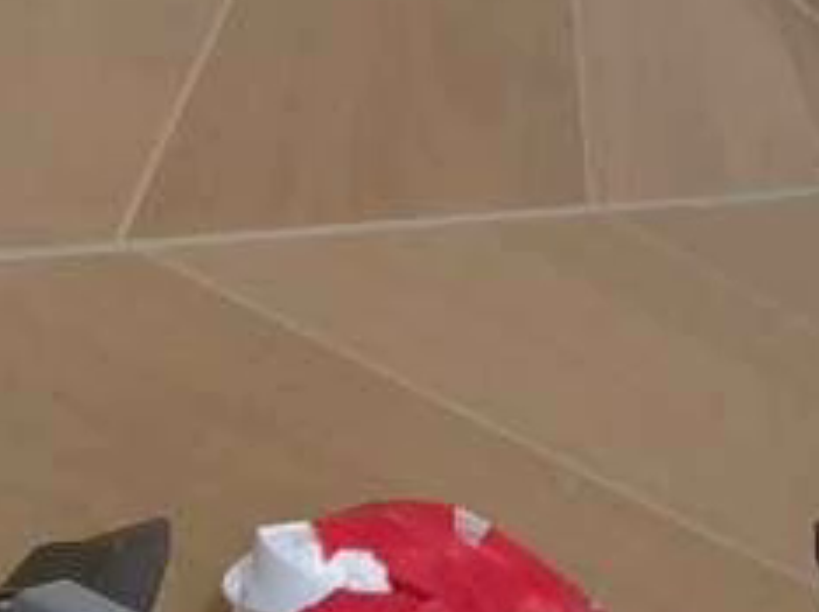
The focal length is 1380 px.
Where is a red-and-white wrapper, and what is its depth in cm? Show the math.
Pixel: (400, 592)
Edge pixels: (229, 585), (579, 585)
Size in pixels = 579 - 229 = 350 px
Actual size: about 6.6 cm
Distance from the camera = focal length * actual size / size in pixels = 1380 * 6.6 / 350 = 26.0 cm
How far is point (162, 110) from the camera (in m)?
0.379
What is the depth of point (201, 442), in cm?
29.6
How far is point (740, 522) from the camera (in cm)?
38.6
